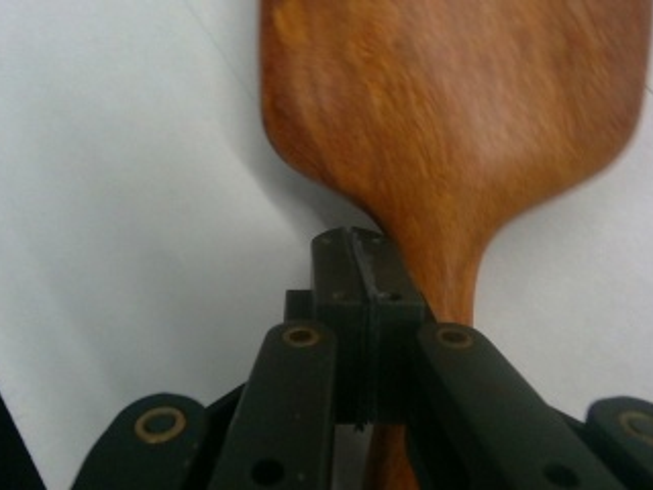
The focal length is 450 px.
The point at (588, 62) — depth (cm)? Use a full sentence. In this image, the depth of the point at (588, 62) is roughly 8.8 centimeters.
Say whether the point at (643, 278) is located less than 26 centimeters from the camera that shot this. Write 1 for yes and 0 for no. 1
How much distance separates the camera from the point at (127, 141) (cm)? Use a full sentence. Measured from the camera, the point at (127, 141) is 13.4 centimeters away.
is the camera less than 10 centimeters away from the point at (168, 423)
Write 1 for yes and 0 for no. 1
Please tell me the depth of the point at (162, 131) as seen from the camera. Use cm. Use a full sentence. Looking through the camera, the point at (162, 131) is about 13.3 centimeters away.
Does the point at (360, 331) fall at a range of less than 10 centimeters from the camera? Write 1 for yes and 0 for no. 1
